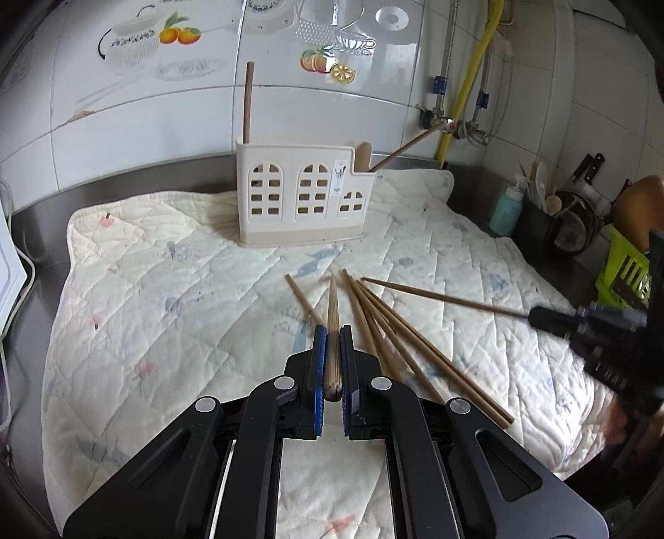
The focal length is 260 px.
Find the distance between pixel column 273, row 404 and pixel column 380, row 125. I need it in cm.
49.1 cm

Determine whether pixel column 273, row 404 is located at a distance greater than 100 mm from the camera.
no

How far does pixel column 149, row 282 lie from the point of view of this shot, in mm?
252 mm

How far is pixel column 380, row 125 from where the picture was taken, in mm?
430 mm

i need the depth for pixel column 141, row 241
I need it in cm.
30.4 cm

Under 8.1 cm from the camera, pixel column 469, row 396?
no

